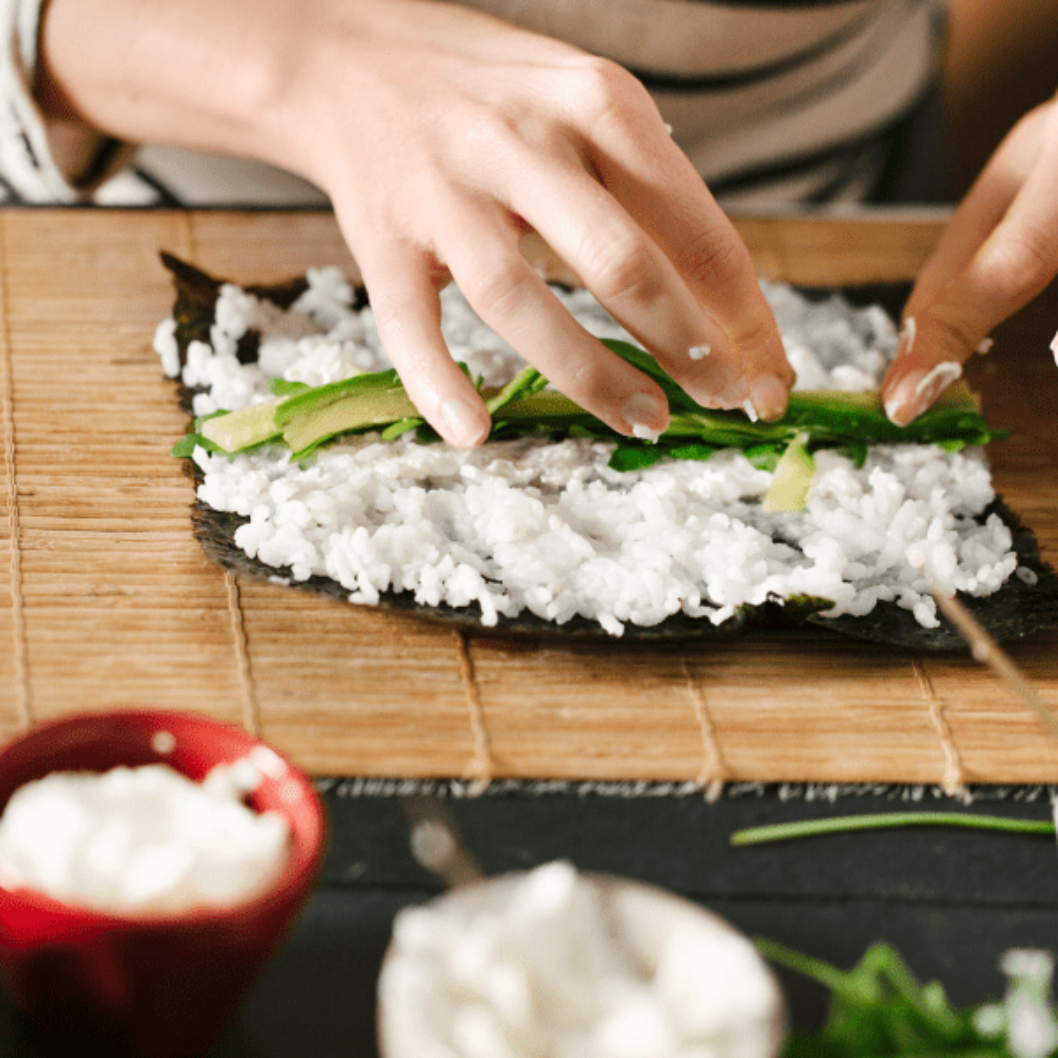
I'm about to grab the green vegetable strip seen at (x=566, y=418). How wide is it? 2.8 centimetres.
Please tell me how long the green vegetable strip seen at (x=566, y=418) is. 18.5 centimetres.
